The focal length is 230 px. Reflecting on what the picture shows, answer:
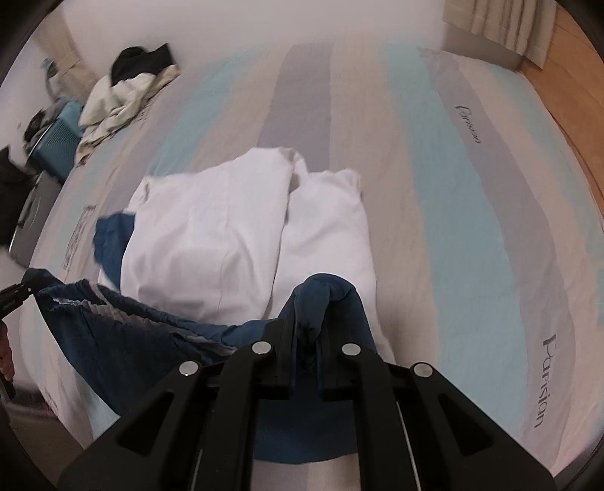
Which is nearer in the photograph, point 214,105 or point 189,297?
point 189,297

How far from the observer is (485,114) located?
16.19 inches

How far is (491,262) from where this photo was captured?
268 millimetres

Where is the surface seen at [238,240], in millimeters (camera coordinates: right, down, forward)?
(-78, -8, 254)

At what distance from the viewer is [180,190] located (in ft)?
1.039

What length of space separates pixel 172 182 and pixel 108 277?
0.192m

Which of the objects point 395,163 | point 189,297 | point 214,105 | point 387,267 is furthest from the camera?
point 214,105

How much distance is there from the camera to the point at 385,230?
0.317 m

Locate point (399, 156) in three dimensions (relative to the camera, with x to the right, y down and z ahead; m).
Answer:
(0.161, -0.161, 0.372)

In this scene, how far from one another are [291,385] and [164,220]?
315 millimetres

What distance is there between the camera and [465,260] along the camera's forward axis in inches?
10.96

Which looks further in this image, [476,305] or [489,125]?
[489,125]

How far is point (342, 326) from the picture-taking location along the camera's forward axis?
9.4 centimetres

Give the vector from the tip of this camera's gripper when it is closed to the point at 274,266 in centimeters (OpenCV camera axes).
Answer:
(-3.7, -1.7, 11.1)

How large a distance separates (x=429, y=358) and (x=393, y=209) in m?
0.213

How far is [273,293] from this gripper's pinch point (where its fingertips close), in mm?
118

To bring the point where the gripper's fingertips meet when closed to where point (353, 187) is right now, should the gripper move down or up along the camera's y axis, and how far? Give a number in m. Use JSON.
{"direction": "up", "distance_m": 0.104}

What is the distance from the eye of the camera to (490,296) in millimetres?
249

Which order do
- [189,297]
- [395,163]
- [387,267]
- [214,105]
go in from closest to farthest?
[189,297] < [387,267] < [395,163] < [214,105]

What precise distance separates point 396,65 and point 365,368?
2.484 feet

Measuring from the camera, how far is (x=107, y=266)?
275mm

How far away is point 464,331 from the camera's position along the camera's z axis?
9.41 inches

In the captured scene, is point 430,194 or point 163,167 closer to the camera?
point 430,194

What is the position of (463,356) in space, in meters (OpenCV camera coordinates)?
(0.195, 0.137, 0.226)

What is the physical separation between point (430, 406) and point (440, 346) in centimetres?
24.2

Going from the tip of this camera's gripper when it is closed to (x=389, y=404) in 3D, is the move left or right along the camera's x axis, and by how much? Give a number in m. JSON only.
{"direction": "right", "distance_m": 0.021}

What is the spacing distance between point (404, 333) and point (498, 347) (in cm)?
14.6
